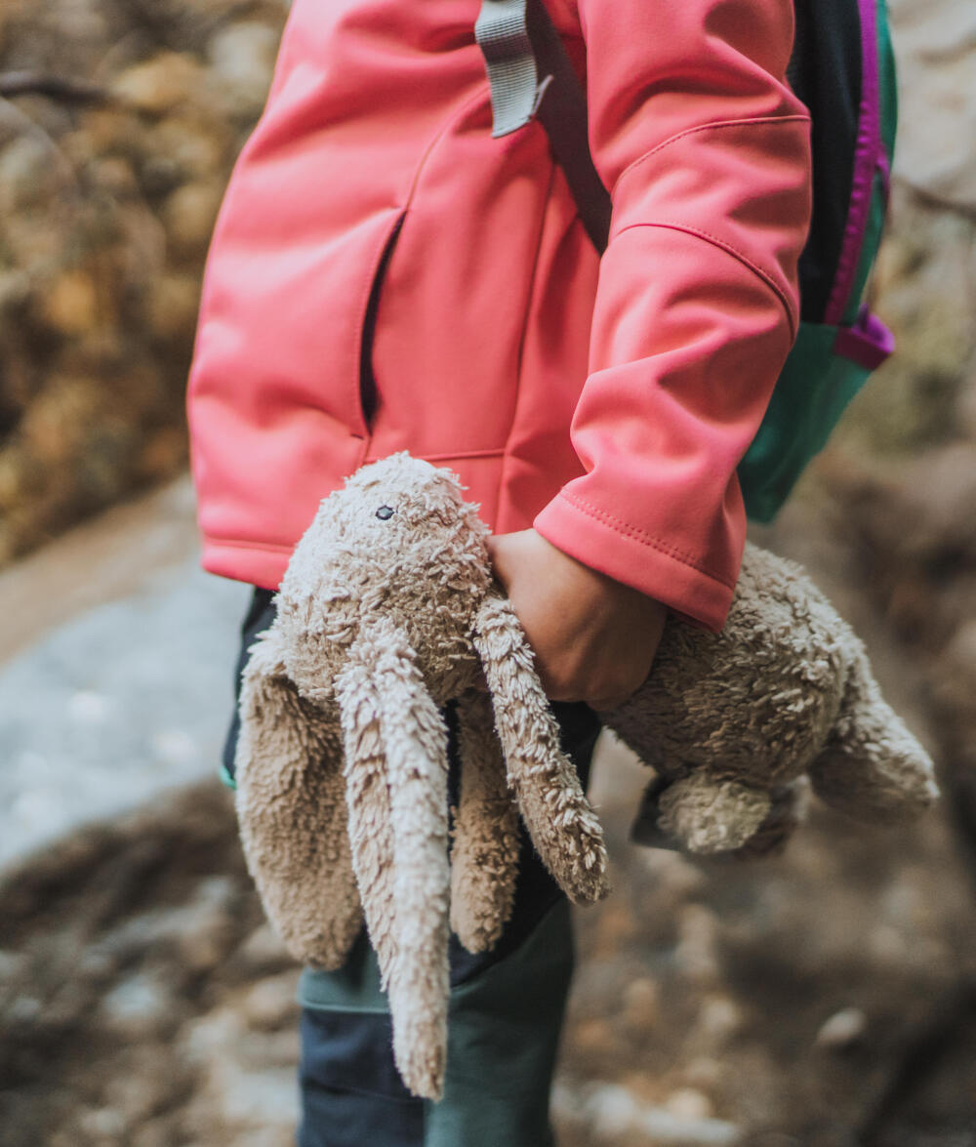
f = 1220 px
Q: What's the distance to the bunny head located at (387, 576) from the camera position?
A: 50.5 cm
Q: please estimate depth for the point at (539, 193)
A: 56.5 cm
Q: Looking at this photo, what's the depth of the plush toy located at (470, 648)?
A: 52.1 cm
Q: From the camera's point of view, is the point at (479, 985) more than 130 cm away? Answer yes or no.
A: no
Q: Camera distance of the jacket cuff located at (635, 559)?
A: 51.2 cm
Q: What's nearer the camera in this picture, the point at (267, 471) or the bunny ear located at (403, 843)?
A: the bunny ear located at (403, 843)
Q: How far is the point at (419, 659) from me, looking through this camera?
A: 51.0 cm
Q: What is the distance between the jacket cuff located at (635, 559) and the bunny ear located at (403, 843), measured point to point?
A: 15.1 cm
